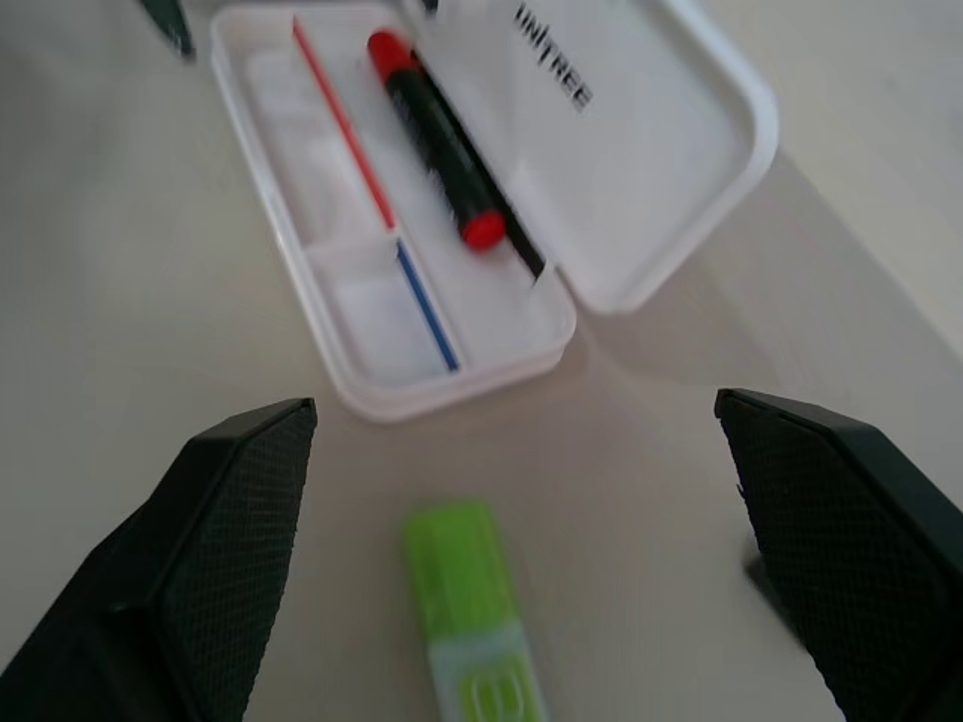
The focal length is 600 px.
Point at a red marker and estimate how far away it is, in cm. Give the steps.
Location: (441, 139)
Opposite edges: (417, 148), (453, 129)
Size in pixels = √((453 - 417)² + (148 - 129)²) = 41 px
Actual size ≈ 1.7 cm
Depth = focal length × actual size / size in pixels = 600 × 1.7 / 41 = 24.9 cm
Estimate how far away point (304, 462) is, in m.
0.098
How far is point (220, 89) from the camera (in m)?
0.248
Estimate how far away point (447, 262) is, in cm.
23.2
